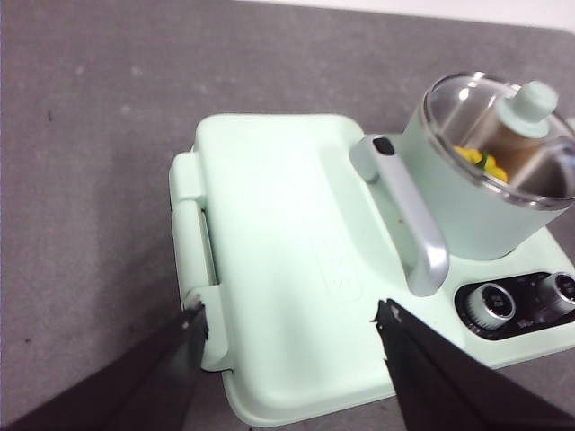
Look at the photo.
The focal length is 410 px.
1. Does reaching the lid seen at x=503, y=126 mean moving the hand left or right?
right
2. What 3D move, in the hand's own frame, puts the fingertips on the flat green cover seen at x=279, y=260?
left by 0.4 inches; down by 2.4 inches; forward by 6.2 inches
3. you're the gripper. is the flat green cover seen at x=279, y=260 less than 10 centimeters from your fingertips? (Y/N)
N
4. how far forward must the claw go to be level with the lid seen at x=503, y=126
around 9.6 inches
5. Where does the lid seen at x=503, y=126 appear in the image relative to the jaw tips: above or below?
above
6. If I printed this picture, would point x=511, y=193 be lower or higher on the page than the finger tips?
higher
